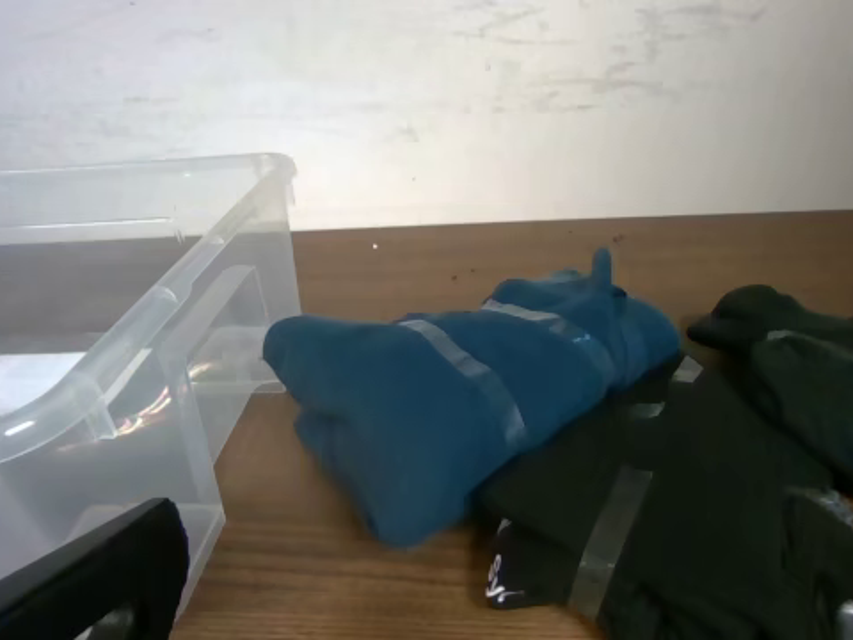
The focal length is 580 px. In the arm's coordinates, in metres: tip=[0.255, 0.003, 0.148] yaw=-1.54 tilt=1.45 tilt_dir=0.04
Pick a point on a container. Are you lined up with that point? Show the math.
Container: at (98, 285)
Spot straight below the gripper: below the picture
Error right in the picture ≈ -0.265 m
Error up in the picture ≈ 0.292 m
Picture right, in the arm's axes = (cos(yaw), sin(yaw)) = (cos(-1.54), sin(-1.54)) = (0.031, -1.000)
Picture up, in the arm's axes = (-sin(yaw), cos(yaw)) = (1.000, 0.031)
Move = error right · picture right + error up · picture up = -0.265 · (0.031, -1.000) + 0.292 · (1.000, 0.031) = (0.284, 0.274) m
Target = tip + move = (0.255, 0.003) + (0.284, 0.274) = (0.539, 0.277) m
Length of the move = √(0.284² + 0.274²) = 0.395 m
Lined up (within 0.02 m)? 0.395 ≥ 0.02, so no
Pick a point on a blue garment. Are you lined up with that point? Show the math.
Blue garment: at (438, 392)
Spot straight below the gripper: below the picture
Error right in the picture ≈ -0.016 m
Error up in the picture ≈ 0.145 m
Picture right, in the arm's axes = (cos(yaw), sin(yaw)) = (cos(-1.54), sin(-1.54)) = (0.031, -1.000)
Picture up, in the arm's axes = (-sin(yaw), cos(yaw)) = (1.000, 0.031)
Move = error right · picture right + error up · picture up = -0.016 · (0.031, -1.000) + 0.145 · (1.000, 0.031) = (0.145, 0.020) m
Target = tip + move = (0.255, 0.003) + (0.145, 0.020) = (0.400, 0.023) m
Length of the move = √(0.145² + 0.020²) = 0.146 m
Lined up (within 0.02 m)? 0.146 ≥ 0.02, so no
